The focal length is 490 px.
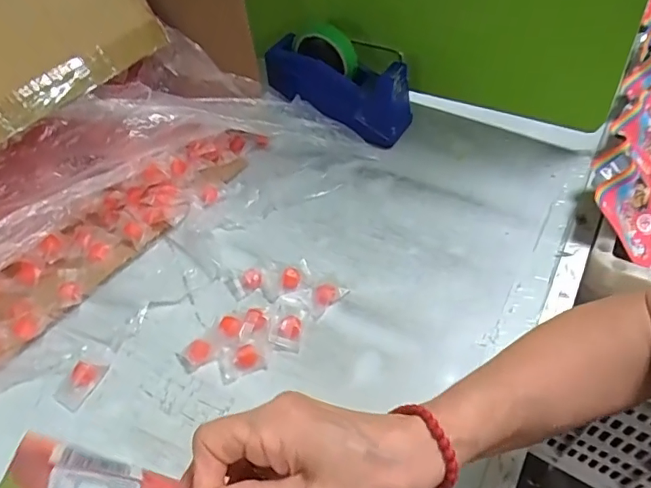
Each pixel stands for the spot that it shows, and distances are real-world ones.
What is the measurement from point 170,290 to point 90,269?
0.097m

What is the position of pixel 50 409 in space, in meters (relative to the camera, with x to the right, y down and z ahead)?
(-0.267, 0.160, 0.477)

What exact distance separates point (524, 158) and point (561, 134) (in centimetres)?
6.0

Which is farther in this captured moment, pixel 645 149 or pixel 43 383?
pixel 645 149

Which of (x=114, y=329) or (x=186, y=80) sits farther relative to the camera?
(x=186, y=80)

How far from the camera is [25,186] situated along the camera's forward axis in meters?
0.495

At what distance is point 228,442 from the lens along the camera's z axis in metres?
0.228

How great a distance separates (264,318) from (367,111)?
0.330 meters

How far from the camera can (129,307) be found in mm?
546

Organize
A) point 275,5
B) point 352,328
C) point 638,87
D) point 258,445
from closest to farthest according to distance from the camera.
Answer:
1. point 258,445
2. point 352,328
3. point 638,87
4. point 275,5

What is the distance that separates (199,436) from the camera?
236 mm

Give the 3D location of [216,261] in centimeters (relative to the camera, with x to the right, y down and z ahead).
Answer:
(-12.6, 2.0, 56.8)

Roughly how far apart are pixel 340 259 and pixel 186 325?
0.186 metres

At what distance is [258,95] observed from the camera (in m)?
0.666

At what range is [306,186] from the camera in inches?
25.91

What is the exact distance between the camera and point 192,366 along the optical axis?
48.9 cm

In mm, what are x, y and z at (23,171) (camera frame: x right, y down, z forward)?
(-310, -74, 503)

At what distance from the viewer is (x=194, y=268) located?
57.5 cm

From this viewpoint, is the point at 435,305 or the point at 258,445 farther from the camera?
the point at 435,305

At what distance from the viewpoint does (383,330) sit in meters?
0.497

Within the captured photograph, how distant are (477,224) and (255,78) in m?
0.345

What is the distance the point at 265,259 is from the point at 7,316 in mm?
278

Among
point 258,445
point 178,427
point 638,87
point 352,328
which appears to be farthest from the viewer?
point 638,87
